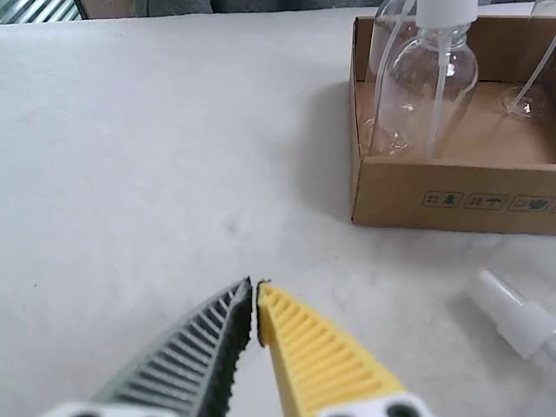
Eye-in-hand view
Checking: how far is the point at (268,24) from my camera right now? Around 417 mm.
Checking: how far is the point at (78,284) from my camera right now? Around 235 mm.
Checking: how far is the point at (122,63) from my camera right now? Around 381 mm.
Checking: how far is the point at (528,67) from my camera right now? Around 316 mm.
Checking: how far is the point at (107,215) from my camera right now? Around 264 mm.
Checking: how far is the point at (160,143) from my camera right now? Around 308 mm.
